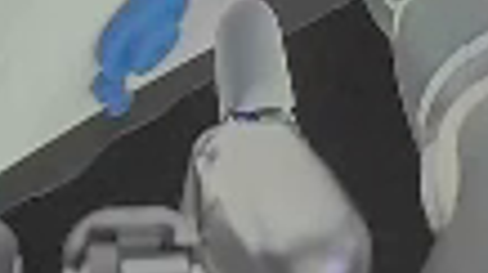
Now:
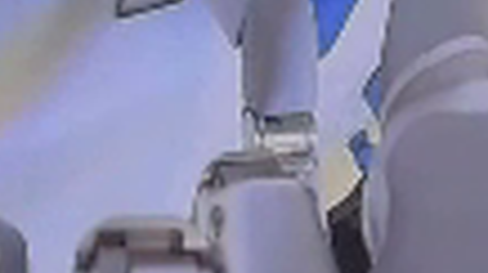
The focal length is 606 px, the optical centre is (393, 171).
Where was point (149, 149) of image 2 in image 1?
out of view
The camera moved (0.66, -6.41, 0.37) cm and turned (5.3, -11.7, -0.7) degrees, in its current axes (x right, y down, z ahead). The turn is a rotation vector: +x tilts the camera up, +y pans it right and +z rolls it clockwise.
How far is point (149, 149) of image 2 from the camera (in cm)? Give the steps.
In image 1: out of view, so can't triangulate
Depth ≈ 19.1 cm
